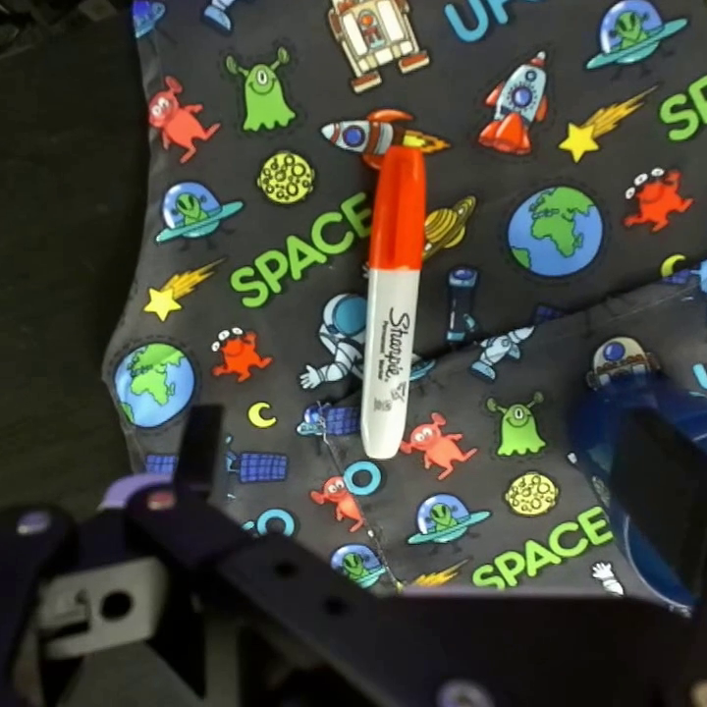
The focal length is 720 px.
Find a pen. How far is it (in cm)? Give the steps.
Pixel: (398, 217)
Opposite edges: (382, 458), (403, 146)
Size in pixels = √((403 - 382)² + (458 - 146)²) = 313 px
Real size ≈ 13.7 cm
Distance = focal length · real size / size in pixels = 720 · 13.7 / 313 = 31.5 cm
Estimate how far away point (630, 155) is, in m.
0.30
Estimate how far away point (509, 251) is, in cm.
31.7
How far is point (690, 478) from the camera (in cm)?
13.1
